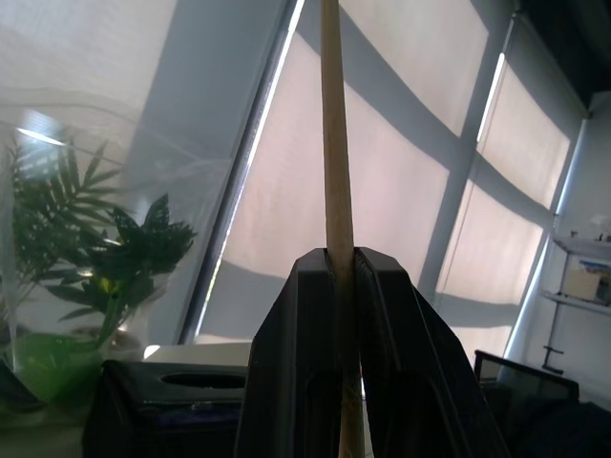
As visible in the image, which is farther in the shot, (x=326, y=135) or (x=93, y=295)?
(x=93, y=295)

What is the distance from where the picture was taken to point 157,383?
35.6 cm

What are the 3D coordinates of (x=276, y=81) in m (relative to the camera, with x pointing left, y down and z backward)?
(0.081, -0.417, -1.039)

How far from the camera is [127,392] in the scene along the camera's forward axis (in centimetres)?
32.5

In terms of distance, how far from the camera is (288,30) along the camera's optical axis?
102.6cm

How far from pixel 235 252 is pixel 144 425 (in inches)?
31.14

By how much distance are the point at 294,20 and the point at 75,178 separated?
896 millimetres

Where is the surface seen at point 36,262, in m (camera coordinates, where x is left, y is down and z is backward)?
(0.246, 0.028, -0.341)

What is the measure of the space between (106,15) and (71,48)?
9.7 cm

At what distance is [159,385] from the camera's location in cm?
35.3

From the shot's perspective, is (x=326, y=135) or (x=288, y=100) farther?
(x=288, y=100)

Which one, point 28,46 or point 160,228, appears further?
point 28,46

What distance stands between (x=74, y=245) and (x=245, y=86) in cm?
71.4

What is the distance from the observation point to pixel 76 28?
690mm

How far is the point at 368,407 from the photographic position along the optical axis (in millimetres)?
68

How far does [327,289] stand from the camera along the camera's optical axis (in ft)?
0.232

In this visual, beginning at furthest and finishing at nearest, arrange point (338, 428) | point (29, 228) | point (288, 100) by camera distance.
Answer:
point (288, 100) → point (29, 228) → point (338, 428)

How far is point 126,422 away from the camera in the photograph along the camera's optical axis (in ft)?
0.998

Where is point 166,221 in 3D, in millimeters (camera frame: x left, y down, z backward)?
(147, -11, -399)

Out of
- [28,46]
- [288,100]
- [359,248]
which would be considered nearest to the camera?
[359,248]

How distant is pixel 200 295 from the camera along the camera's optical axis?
1064 mm

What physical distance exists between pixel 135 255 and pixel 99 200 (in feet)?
0.216

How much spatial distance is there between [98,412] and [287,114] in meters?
0.904
